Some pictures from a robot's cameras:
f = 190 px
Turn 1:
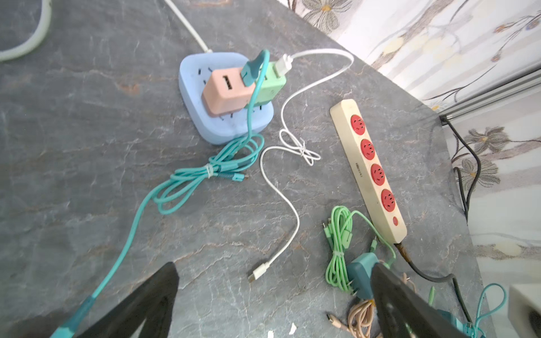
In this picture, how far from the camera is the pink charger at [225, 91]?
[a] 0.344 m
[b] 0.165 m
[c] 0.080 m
b
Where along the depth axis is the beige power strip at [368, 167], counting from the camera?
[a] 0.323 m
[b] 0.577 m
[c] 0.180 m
a
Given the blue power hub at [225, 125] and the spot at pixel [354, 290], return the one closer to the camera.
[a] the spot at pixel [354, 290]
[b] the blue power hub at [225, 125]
b
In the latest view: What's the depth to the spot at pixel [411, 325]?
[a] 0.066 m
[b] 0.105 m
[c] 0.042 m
a
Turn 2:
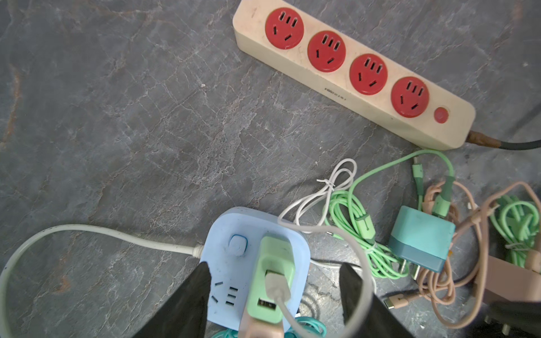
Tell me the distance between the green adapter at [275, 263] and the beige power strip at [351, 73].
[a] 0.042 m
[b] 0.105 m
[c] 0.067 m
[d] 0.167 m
d
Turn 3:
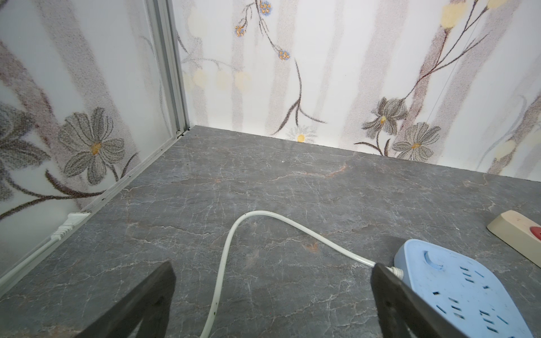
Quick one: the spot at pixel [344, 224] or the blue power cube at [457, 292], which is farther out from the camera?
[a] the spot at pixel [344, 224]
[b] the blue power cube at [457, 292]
a
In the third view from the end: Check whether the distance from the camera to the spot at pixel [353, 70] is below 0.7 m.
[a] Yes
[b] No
a
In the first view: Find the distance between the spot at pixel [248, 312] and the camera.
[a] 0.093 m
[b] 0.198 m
b
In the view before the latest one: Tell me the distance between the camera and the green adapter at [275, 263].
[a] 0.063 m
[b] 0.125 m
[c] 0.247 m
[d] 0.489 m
b
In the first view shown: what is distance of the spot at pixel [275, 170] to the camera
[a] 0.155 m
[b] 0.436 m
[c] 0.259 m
c
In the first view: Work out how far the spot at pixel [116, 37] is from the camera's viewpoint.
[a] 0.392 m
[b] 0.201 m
b
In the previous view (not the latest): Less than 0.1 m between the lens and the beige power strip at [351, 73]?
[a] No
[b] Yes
a
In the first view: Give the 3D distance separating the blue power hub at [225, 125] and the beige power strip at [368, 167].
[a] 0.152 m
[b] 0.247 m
b
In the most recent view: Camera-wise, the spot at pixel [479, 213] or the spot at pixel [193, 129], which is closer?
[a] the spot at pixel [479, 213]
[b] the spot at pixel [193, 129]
a
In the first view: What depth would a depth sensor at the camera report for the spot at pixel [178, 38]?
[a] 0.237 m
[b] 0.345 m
a
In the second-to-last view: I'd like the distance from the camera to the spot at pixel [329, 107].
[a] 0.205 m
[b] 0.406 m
a
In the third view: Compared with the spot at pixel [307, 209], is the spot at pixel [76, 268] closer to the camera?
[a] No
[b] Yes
b
